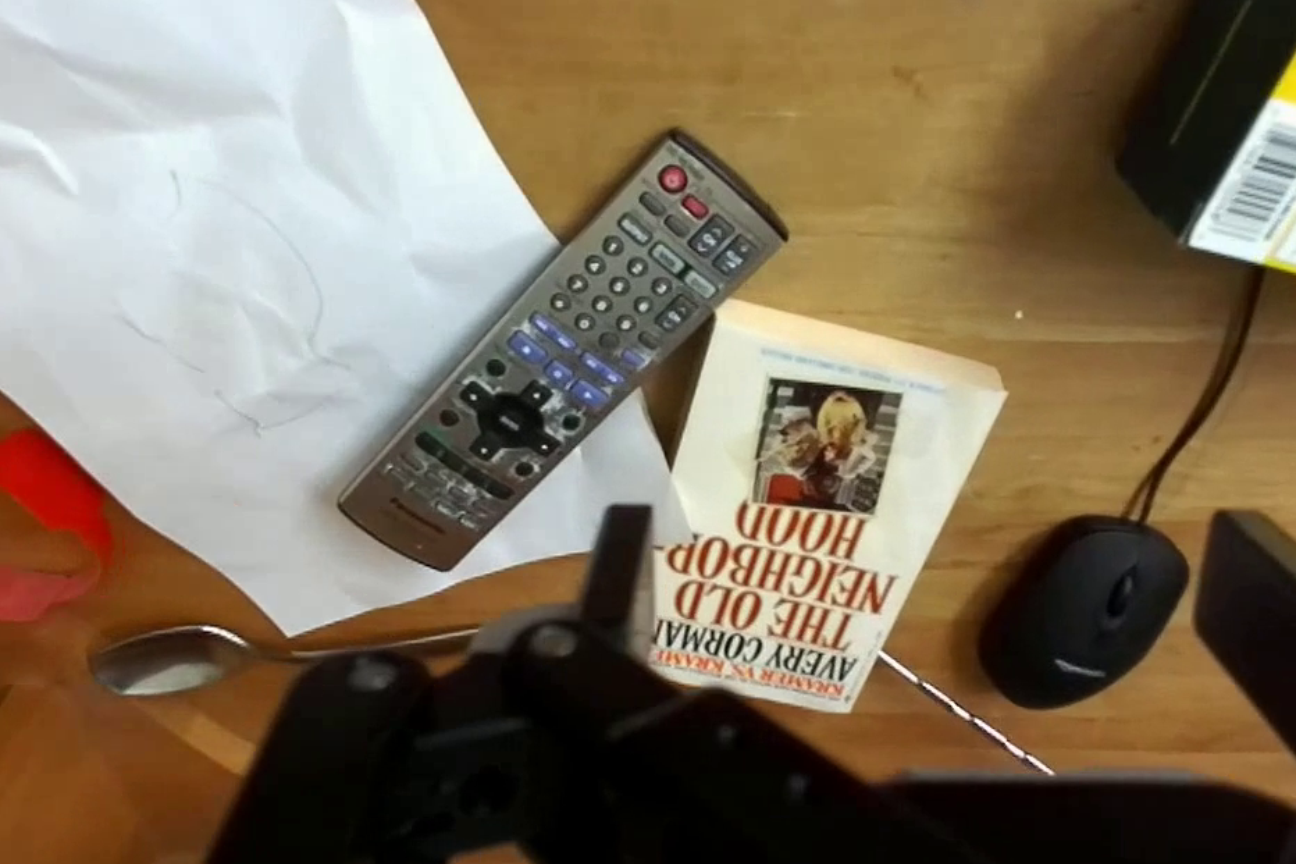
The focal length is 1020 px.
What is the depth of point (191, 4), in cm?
29.5
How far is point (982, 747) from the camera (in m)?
0.497
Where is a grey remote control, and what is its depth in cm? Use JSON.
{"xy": [563, 352], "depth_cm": 34.5}
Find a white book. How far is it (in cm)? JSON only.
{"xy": [823, 512], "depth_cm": 38.6}
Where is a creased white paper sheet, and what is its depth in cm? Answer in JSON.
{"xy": [181, 177], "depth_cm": 32.7}
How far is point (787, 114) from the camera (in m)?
0.315
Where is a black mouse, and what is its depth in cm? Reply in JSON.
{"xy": [1086, 612], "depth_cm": 40.7}
